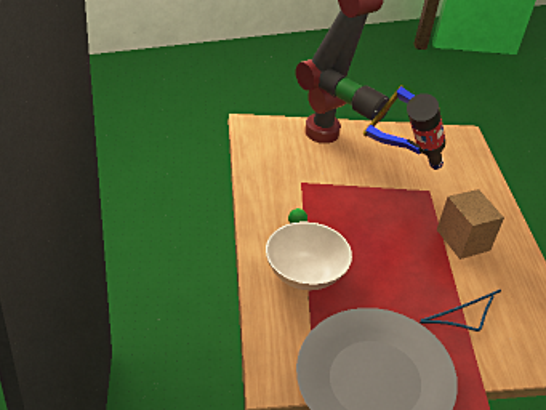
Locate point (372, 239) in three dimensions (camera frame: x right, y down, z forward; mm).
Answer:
(199, 70, 1384)

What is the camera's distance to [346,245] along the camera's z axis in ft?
4.224

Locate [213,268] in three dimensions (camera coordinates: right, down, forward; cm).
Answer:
(-19.9, 22.3, 252.7)

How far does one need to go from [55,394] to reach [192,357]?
1018mm

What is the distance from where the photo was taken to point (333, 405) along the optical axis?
108.7cm

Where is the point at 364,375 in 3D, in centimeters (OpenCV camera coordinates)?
(15.0, 28.0, 113.7)

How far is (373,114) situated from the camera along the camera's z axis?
1401 mm

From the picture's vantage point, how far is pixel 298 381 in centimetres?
109.7

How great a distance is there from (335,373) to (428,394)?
6.11 inches

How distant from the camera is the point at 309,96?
1.568 metres

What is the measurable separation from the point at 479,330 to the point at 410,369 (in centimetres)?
16.7

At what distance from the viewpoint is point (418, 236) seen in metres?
1.402

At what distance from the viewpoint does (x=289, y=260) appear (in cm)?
131.5

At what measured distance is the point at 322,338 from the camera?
1.172 metres

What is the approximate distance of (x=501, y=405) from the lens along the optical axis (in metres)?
2.173
